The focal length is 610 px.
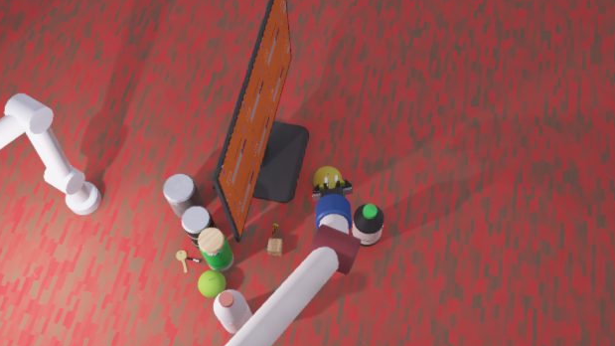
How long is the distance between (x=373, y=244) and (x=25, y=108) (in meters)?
0.80

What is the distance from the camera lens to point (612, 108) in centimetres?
158.2

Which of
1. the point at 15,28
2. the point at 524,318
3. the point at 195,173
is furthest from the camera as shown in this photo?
the point at 15,28

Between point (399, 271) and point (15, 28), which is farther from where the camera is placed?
point (15, 28)

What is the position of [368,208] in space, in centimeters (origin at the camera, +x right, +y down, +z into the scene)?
(13.2, 7.7, 132.7)

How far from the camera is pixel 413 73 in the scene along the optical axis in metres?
1.65

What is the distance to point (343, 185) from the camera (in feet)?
4.26

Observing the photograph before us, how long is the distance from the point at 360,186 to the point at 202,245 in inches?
16.86

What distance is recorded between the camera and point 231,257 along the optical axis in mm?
1401

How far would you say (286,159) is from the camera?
1533 mm

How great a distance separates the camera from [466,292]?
1.38 meters

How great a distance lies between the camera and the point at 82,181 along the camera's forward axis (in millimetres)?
1402

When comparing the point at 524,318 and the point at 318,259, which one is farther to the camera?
the point at 524,318

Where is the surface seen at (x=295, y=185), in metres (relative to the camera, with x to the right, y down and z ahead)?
(-0.030, 0.031, 1.501)

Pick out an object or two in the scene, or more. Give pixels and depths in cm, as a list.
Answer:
- cube [274, 247]: 140.9 cm
- bottle [368, 224]: 133.9 cm
- can [197, 222]: 134.4 cm

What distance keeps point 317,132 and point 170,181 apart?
0.40 meters

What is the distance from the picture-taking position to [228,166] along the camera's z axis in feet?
3.71

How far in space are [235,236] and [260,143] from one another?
21.9cm
